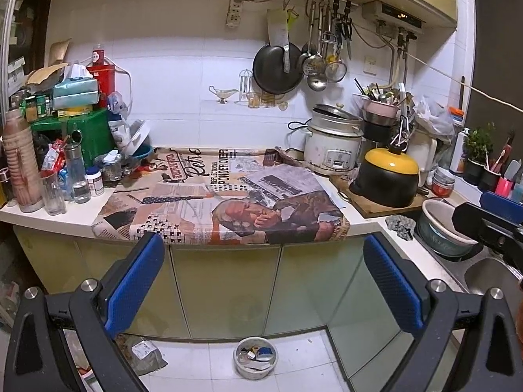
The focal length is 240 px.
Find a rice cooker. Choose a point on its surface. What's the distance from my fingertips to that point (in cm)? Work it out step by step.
Where the fingertips would meet: at (263, 229), depth ≈ 13.1 cm
Rice cooker: at (332, 147), depth ≈ 94.7 cm
Ahead = object depth − fingertip depth = 94.7 − 13.1 = 81.6 cm
Right of the fingertips ≈ 27.6 cm
Down from the fingertips ≈ -10.8 cm
Total distance = √(ahead² + right² + down²) = √(81.6² + 27.6² + (-10.8)²) = 86.8 cm
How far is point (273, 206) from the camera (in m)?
0.76
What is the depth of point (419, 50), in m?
1.04
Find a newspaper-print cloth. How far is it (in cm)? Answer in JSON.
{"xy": [185, 195], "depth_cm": 76.4}
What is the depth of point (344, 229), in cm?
69.3
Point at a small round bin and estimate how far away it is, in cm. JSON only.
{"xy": [248, 373], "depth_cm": 72.8}
